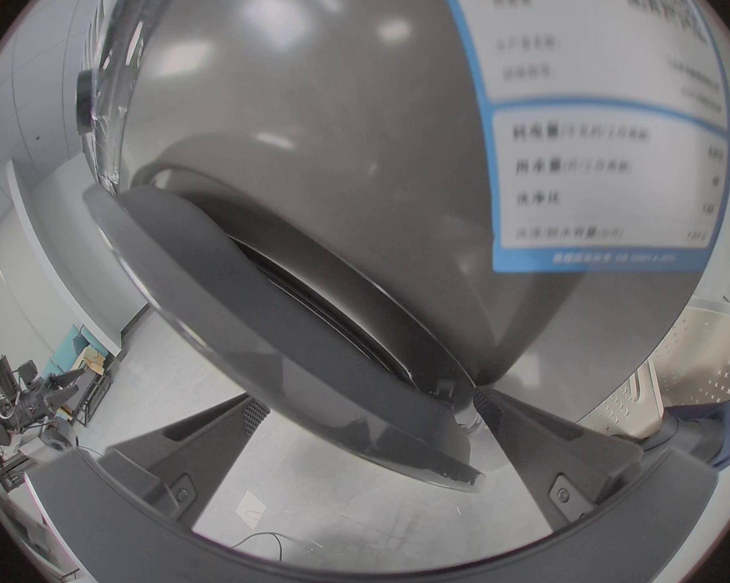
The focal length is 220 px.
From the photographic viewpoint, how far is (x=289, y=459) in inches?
22.09

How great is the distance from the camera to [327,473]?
1.655 feet

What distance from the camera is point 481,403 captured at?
3.57 inches

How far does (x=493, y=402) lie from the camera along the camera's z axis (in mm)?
83

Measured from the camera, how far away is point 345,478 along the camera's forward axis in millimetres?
481

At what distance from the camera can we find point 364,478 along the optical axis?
46.8 cm

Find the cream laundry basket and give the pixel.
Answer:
(701, 362)

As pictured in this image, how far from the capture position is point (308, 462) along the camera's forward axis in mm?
543
